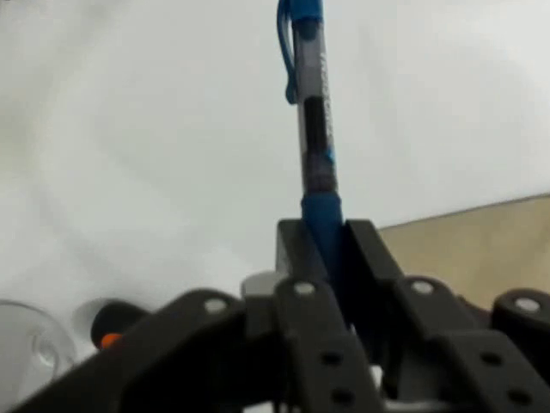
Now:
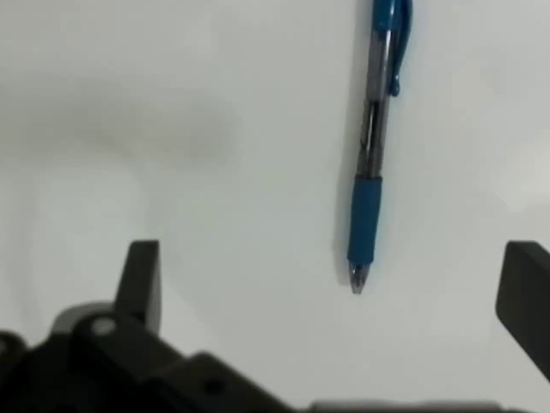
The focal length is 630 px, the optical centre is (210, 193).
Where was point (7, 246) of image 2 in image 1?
[148, 151]
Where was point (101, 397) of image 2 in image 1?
on the gripper
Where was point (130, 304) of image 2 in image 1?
on the gripper
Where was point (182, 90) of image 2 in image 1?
out of view
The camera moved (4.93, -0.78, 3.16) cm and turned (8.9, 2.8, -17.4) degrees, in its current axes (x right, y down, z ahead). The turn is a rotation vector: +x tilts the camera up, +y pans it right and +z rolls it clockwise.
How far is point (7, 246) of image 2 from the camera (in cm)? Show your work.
Same point in image 1: (148, 151)
Lens distortion: small
Corrected for the turn = (148, 151) rotated by (-8.9, -2.8, 17.4) degrees = (118, 226)
Shift in x = 118 - 7 = 111 px
Pixels from centre = 118 - 210 = -92 px
Depth = (focal length × move right - pixels from centre × move ahead) / shift = (630 × 4.93 - (-92) × 3.16) / 111 = (3105.9 - (-290.72)) / 111 = 3396.62 / 111 = 30.6 cm
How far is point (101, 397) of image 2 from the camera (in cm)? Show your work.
Same point in image 1: it moves with the camera, so can't triangulate
Depth by eye ≈ 11.4 cm
